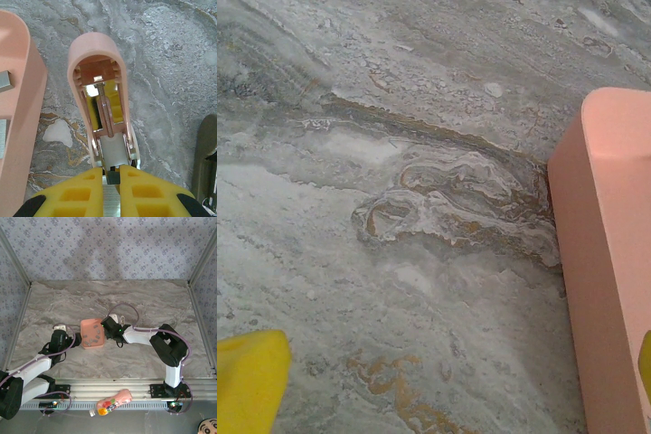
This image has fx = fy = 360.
How far forward until the jaws are level with the tray seen at column 600, row 271?
Answer:
0.041 m
Align with the tray seen at column 600, row 271: left or right?
Answer:
right
